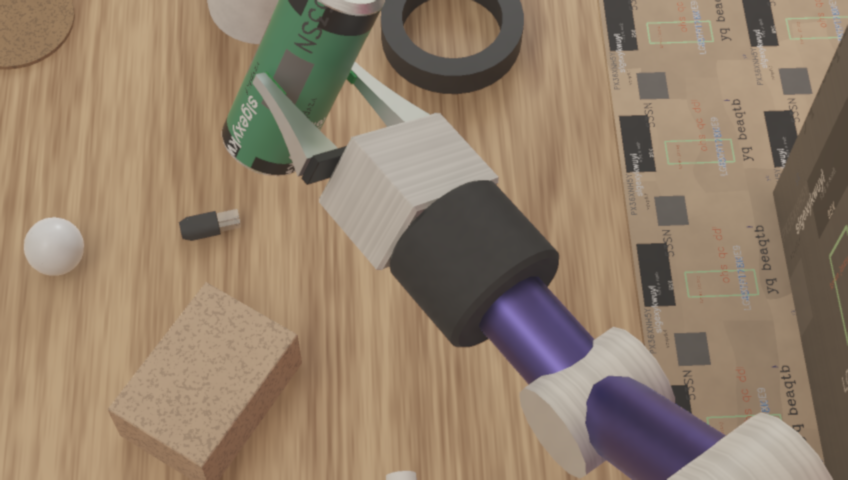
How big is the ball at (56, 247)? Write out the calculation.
Physical span ≈ 3.9 cm
Opposite edges: (24, 247), (83, 247)
Span in the image = 83 − 24 = 59 px
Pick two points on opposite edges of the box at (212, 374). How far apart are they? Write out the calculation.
Physical span ≈ 11.2 cm
Opposite edges: (154, 456), (257, 312)
Span in the image = √((257 − 154)² + (456 − 312)²) = 177 px
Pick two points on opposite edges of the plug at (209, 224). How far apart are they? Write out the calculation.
Physical span ≈ 4.2 cm
Opposite edges: (180, 230), (239, 218)
Span in the image = √((239 − 180)² + (230 − 218)²) = 60 px
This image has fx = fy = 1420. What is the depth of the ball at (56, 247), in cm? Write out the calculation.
Depth = focal length × physical span / span in the image = 1420 × 3.9 / 59 = 93.9 cm
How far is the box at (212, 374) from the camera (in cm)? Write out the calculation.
Depth = focal length × physical span / span in the image = 1420 × 11.2 / 177 = 89.9 cm
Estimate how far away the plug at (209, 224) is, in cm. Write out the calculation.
Depth = focal length × physical span / span in the image = 1420 × 4.2 / 60 = 99.4 cm
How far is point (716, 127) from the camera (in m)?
1.863
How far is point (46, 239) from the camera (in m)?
0.956
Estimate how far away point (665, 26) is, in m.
1.941
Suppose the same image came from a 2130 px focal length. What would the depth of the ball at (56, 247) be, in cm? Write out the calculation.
Depth = focal length × physical span / span in the image = 2130 × 3.9 / 59 = 140.8 cm
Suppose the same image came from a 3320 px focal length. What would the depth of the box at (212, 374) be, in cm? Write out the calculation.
Depth = focal length × physical span / span in the image = 3320 × 11.2 / 177 = 210.1 cm
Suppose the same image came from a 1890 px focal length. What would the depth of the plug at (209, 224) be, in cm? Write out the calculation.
Depth = focal length × physical span / span in the image = 1890 × 4.2 / 60 = 132.3 cm
